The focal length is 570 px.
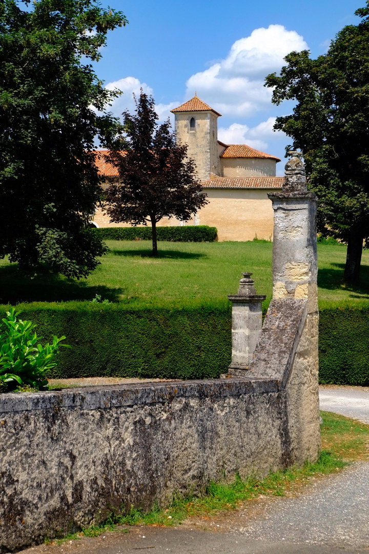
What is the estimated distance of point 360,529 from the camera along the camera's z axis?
14.5ft

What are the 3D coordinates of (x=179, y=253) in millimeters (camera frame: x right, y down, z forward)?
(-274, -1339, 31875)

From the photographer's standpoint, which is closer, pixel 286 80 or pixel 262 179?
pixel 286 80

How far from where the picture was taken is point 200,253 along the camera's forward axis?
31.8 metres

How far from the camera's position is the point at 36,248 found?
1805 cm

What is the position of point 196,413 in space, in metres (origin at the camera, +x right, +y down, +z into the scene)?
(0.09, 1.08, 4.46)

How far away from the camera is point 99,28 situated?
741 inches

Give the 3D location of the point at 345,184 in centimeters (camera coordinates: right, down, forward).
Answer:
(635, -366, 2242)

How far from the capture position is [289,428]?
17.9 ft

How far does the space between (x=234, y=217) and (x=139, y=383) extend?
128 feet

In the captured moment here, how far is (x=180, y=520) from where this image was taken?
13.7 feet

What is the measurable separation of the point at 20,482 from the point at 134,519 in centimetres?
96

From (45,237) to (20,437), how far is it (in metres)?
15.3

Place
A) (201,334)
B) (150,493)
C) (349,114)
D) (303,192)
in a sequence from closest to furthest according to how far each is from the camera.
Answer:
(150,493), (303,192), (201,334), (349,114)

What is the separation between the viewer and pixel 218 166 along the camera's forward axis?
55.7 metres

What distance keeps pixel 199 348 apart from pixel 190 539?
9.53m

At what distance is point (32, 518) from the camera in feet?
11.5

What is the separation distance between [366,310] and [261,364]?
8.47m

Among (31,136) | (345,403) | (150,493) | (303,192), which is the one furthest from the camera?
(31,136)

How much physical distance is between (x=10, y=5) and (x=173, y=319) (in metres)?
12.0

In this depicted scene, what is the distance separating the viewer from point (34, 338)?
401 centimetres

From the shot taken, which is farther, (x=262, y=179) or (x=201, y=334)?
(x=262, y=179)

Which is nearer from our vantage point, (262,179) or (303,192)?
(303,192)
